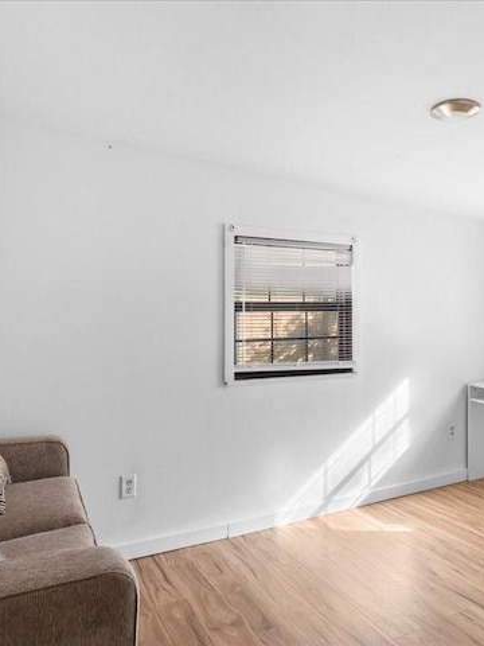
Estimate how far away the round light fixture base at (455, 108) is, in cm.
212.9
